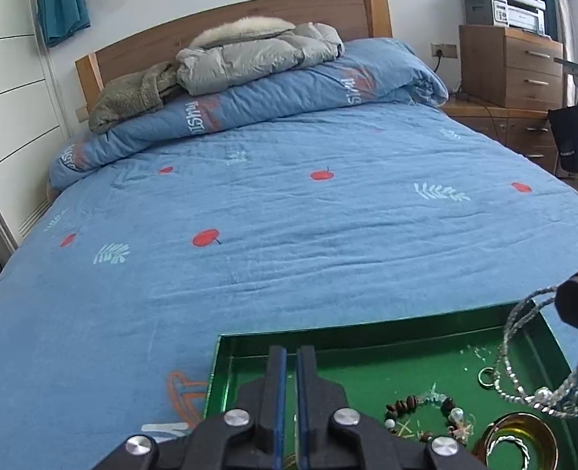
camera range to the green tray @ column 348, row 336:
26.2 centimetres.
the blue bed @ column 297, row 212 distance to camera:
49.7 centimetres.
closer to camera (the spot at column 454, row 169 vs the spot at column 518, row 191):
The spot at column 518, row 191.
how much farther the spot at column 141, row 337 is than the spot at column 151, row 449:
26.3 centimetres.
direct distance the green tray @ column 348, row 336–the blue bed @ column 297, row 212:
26.8 centimetres.
